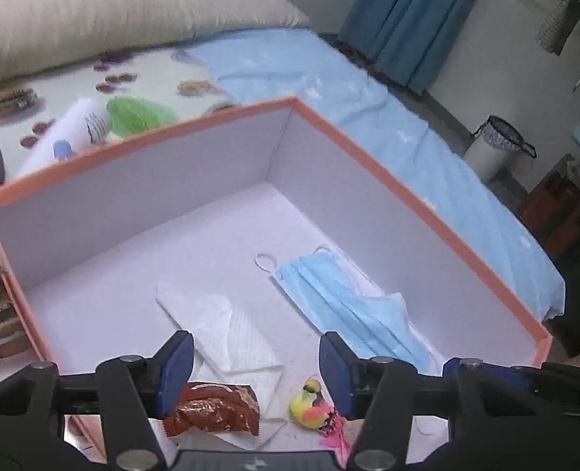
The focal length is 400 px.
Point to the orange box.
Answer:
(420, 199)

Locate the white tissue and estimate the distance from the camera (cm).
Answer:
[228,333], 30.6 cm

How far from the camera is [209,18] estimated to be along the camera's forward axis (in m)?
0.64

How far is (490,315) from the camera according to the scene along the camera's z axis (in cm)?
32.8

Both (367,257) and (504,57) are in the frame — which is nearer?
(367,257)

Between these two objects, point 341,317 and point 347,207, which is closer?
point 341,317

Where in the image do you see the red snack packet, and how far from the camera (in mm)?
[212, 408], 247 mm

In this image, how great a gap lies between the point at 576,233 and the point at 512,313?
54.46 inches

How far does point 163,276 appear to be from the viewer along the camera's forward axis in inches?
13.65

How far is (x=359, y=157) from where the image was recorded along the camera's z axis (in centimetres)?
36.8

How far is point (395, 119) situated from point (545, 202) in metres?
1.07

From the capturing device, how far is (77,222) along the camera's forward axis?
28.5 centimetres

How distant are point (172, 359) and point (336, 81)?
0.70 meters

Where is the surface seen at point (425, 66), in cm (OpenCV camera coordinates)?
(78.1, -96.1, 206.9)

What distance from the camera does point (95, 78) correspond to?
19.30 inches

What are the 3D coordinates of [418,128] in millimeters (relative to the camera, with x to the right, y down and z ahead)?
(244, -202, 720)

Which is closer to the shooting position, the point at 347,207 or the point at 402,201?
the point at 402,201

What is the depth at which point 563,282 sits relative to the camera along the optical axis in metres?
0.65

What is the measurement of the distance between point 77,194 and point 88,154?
0.03 m

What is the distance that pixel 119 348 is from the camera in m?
0.29
